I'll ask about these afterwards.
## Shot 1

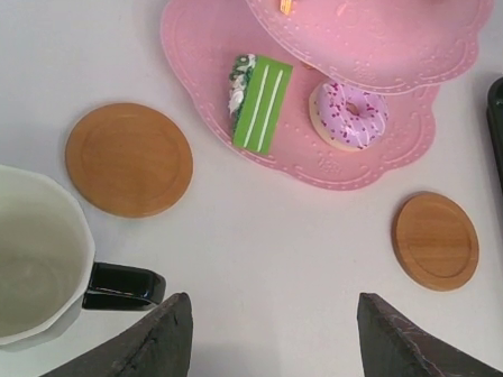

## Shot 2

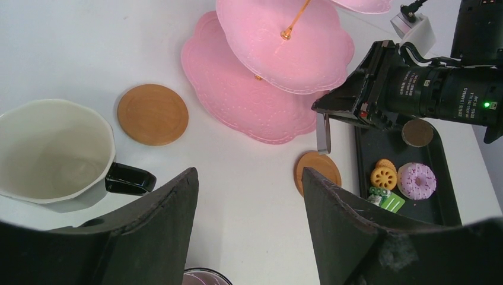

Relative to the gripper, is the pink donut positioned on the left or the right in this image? right
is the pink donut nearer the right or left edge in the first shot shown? right
